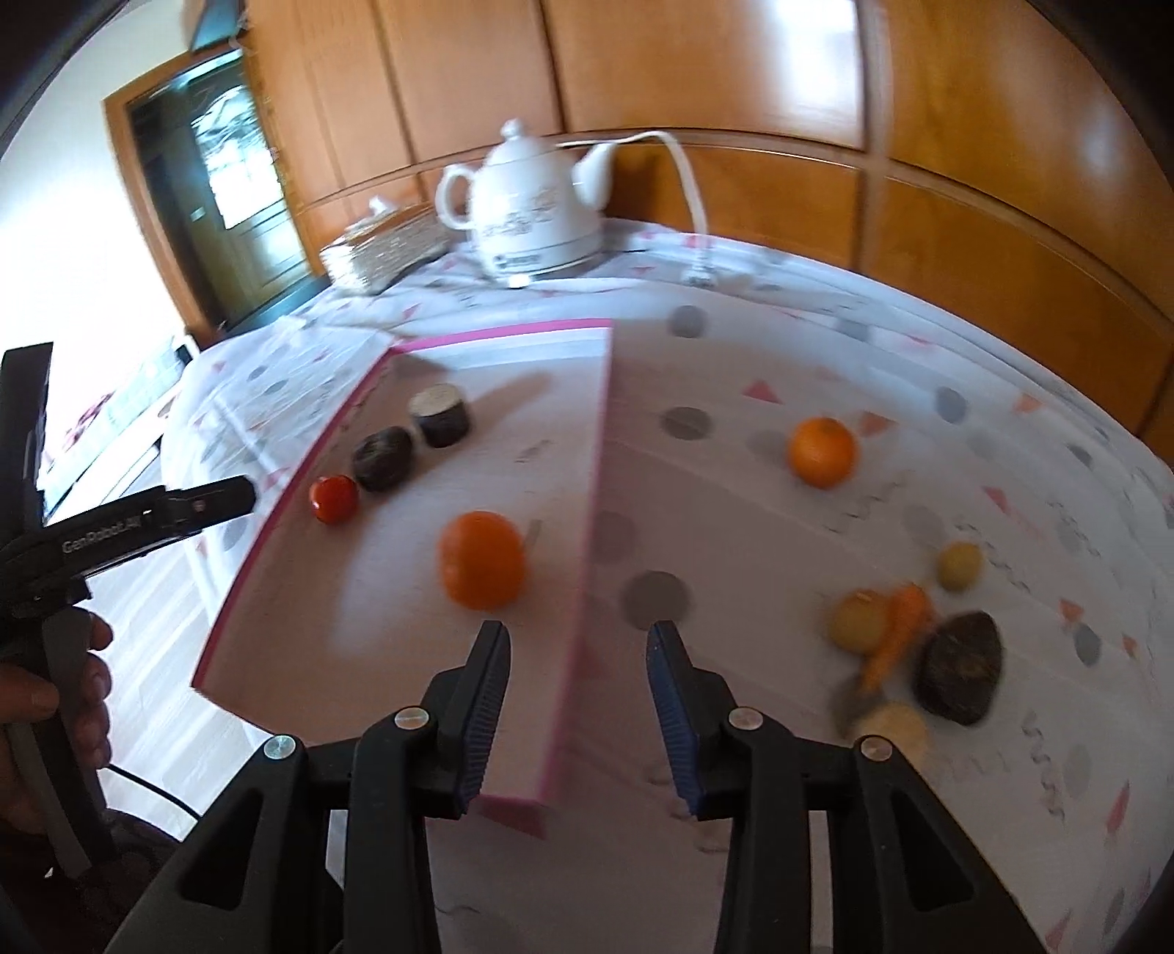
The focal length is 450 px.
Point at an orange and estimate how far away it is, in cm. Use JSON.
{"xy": [483, 560], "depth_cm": 17.3}
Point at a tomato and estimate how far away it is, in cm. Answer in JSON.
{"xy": [333, 499], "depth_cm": 23.9}
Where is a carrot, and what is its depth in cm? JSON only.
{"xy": [897, 623], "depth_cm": 15.3}
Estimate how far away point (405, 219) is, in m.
0.535
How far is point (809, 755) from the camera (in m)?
0.068
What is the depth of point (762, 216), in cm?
37.7
